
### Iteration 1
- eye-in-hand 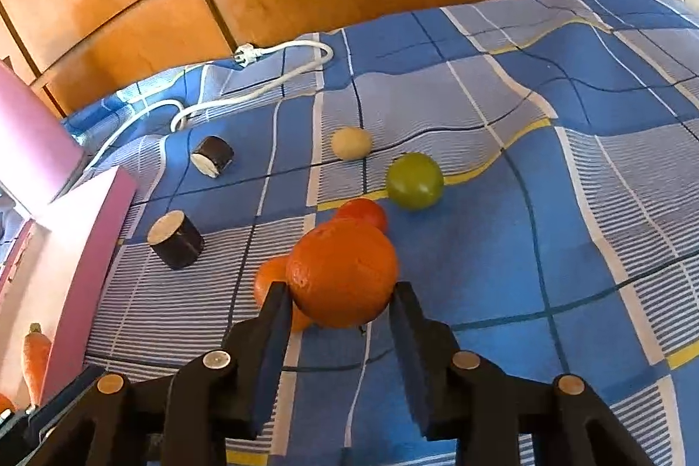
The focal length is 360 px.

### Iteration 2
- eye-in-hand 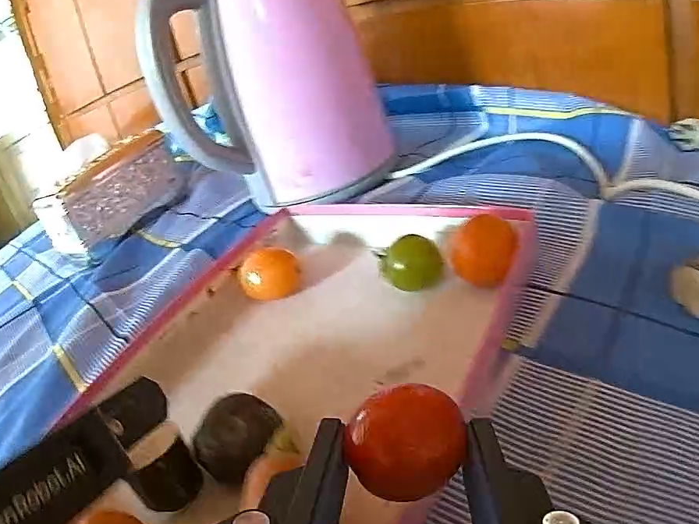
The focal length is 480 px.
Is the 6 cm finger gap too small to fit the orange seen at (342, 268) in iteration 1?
no
